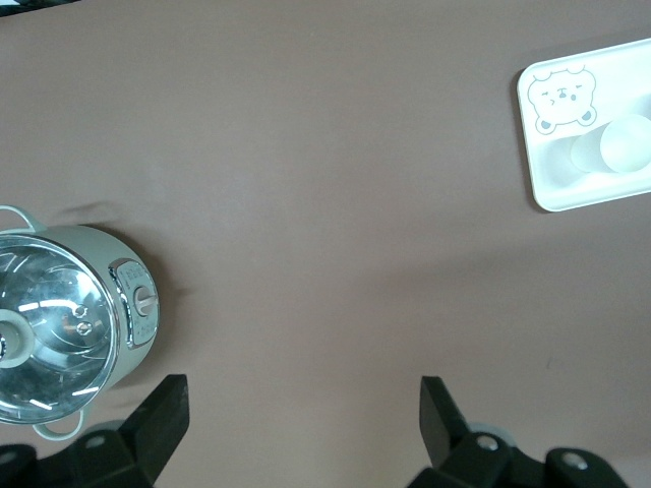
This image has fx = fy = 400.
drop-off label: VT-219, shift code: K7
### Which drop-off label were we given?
The drop-off label is VT-219.

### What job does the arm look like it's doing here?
Can't tell for sure, since the gripper is open and not touching the pot, cup or tray.

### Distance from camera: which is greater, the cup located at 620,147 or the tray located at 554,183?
the tray

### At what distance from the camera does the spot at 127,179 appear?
about 0.597 m

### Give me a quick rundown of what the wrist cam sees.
A pale electric pot with a clear lid and a control dial sits at the left edge of a plain greyish-brown surface. At the upper right there's a white tray with a bear drawing on it and a white cup resting on top. Two black gripper fingers show along the bottom edge.

